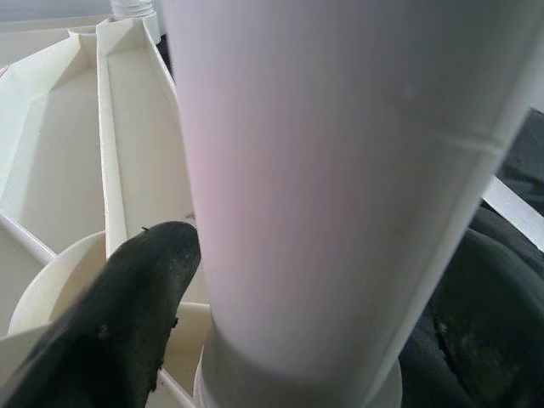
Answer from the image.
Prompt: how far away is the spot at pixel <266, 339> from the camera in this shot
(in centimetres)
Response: 6.0 centimetres

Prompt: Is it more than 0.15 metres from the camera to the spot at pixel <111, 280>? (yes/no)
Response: no

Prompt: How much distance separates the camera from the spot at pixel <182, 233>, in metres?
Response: 0.085 metres

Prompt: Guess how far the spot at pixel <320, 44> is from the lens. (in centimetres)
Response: 4.1 centimetres

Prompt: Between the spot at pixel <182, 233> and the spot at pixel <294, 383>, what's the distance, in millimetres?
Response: 43 millimetres

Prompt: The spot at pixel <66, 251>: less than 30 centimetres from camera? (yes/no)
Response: yes

